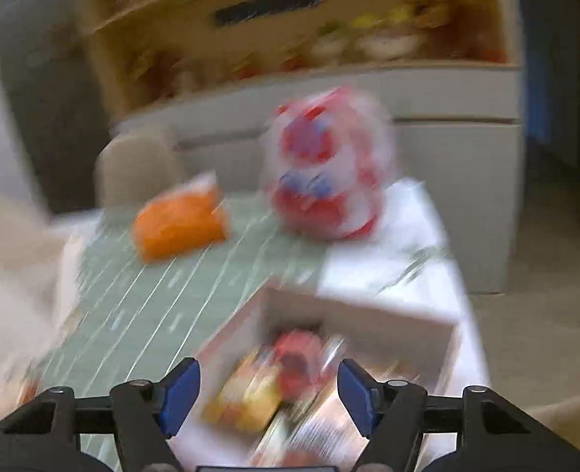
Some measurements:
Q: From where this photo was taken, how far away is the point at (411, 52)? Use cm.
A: About 123.4 centimetres from the camera.
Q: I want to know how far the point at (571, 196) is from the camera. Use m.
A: About 2.064 metres from the camera.
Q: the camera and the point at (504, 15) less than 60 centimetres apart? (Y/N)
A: N
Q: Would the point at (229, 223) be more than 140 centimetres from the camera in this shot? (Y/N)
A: N
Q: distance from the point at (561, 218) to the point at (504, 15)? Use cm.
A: Just about 149.4 centimetres.
